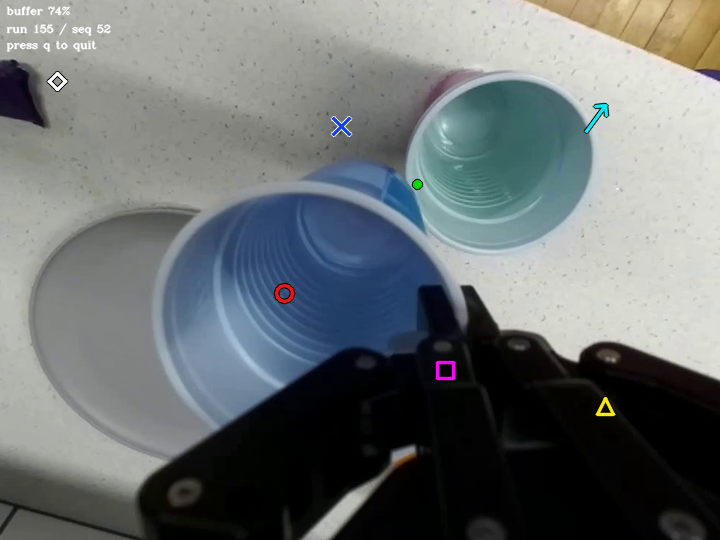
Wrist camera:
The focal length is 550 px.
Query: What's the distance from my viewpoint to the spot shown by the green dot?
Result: Approx. 28.8 cm
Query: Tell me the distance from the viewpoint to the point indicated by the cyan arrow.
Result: Approx. 37.4 cm
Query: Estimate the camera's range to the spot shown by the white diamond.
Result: Approx. 38.5 cm
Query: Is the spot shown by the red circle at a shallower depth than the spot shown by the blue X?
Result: Yep
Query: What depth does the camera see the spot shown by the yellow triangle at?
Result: Approx. 10.0 cm
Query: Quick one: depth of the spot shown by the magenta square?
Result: Approx. 11.9 cm
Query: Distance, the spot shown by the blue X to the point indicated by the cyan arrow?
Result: Approx. 17.9 cm
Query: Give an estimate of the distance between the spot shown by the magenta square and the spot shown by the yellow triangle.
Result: Approx. 3.2 cm
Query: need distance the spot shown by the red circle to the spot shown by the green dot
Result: Approx. 10.0 cm
